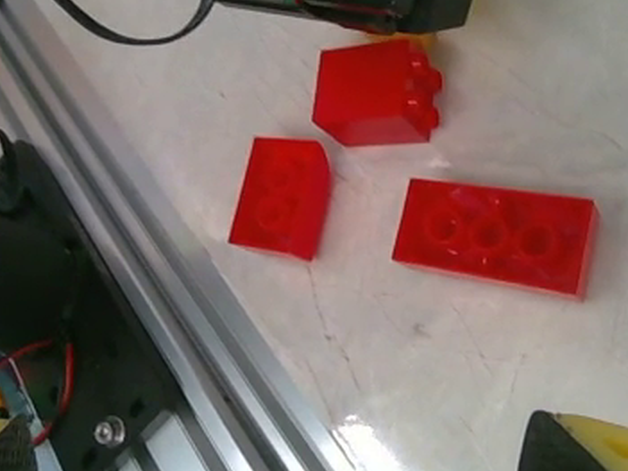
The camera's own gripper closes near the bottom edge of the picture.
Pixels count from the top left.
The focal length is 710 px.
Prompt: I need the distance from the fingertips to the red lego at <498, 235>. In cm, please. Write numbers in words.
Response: Seventeen centimetres.

